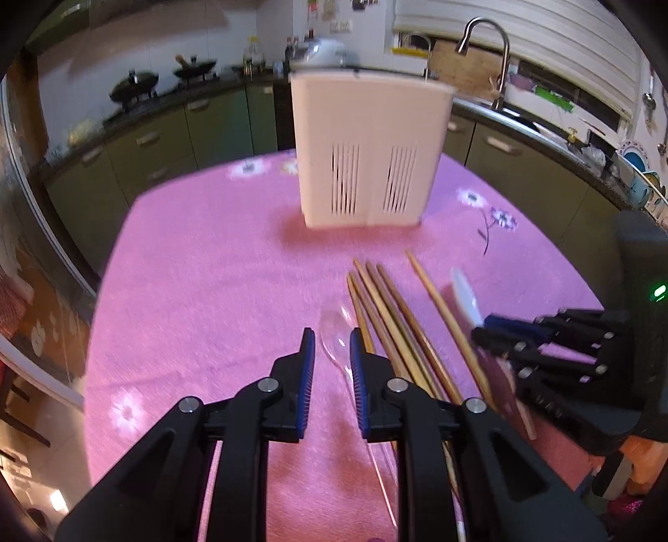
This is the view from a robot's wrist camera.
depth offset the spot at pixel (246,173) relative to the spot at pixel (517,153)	-18.1 centimeters
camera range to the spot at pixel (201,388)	15.6 centimeters
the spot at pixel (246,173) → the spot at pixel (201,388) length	32.5 centimeters
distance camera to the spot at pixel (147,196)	34.2 centimeters
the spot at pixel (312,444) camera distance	13.6 centimeters
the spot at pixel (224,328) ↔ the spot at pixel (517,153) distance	83.7 centimeters
